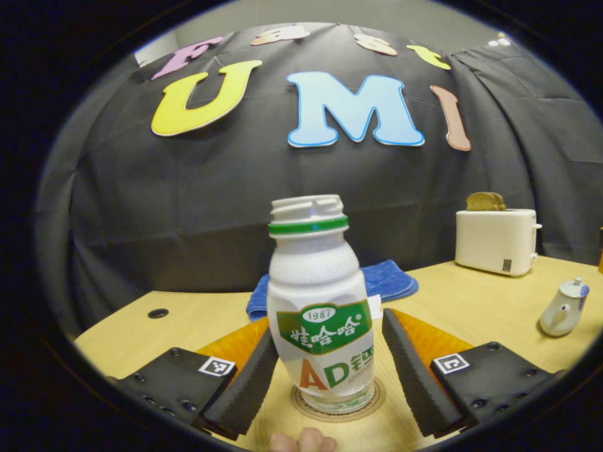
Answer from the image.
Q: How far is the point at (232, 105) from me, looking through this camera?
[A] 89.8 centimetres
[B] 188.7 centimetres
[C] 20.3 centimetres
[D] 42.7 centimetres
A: D
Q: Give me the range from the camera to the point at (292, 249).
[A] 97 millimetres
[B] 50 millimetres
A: A
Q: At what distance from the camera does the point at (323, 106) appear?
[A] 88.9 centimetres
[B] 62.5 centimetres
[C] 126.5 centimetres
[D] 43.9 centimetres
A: D
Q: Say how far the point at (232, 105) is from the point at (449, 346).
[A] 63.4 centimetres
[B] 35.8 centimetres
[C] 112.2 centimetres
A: A
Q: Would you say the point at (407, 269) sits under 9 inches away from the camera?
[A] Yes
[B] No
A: B
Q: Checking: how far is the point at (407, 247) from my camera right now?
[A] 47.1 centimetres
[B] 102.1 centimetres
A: A
